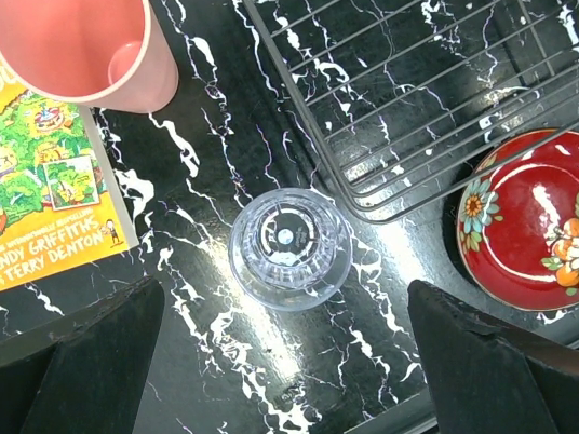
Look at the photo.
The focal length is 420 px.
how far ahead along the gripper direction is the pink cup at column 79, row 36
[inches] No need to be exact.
Approx. 9 inches.
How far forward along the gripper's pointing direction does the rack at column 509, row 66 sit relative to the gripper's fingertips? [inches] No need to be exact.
Approx. 10 inches.
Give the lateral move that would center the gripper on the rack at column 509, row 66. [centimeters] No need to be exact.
Right 19 centimeters.
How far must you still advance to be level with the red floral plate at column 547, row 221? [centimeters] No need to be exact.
Approx. 17 centimeters.
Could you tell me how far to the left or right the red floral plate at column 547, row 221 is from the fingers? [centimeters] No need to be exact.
Right 23 centimeters.
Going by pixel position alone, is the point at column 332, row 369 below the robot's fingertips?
Yes.
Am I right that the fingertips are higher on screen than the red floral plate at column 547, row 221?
No.
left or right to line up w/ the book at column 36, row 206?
Left.
